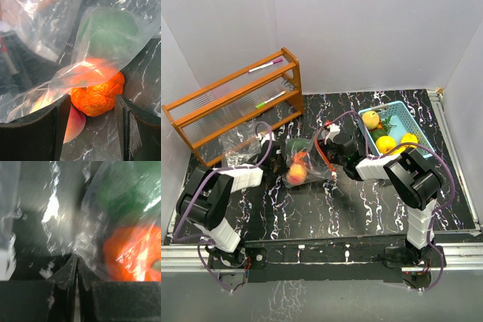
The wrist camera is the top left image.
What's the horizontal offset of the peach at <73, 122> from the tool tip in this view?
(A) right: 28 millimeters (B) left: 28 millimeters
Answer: (B)
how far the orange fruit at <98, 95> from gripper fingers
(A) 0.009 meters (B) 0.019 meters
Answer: (B)
